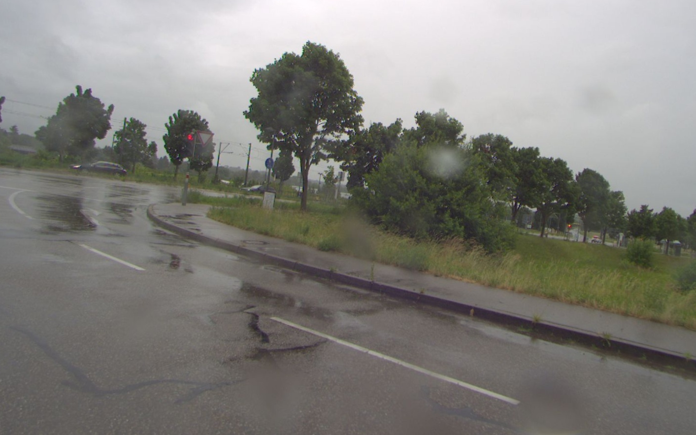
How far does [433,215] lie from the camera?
2209 cm

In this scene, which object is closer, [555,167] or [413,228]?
[413,228]

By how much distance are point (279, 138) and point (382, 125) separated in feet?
29.2

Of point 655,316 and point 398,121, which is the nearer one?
point 655,316

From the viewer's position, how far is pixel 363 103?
1130 inches

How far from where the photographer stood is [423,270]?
10.7 m

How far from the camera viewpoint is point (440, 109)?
42.4 metres

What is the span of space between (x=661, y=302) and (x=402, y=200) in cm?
1522

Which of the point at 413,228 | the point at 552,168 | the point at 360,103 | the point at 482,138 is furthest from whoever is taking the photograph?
the point at 552,168

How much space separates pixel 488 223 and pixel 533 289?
596 inches

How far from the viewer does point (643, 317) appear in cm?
806

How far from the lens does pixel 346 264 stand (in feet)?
35.1

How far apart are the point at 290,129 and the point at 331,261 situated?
2263 centimetres

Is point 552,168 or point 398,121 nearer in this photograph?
point 398,121

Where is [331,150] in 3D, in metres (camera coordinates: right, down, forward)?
(-1.01, -4.06, 30.89)

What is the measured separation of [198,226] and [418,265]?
733 centimetres

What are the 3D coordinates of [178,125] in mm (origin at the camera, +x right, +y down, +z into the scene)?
(-20853, -10946, 62330)

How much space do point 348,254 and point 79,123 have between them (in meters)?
54.3

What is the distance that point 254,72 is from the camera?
27804 millimetres

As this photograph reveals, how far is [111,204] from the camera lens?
21.2 m

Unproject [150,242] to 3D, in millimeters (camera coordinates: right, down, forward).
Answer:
(-4349, 512, 11356)

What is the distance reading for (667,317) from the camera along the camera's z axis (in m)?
7.91

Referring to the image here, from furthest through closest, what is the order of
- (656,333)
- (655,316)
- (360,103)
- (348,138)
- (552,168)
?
(552,168), (348,138), (360,103), (655,316), (656,333)
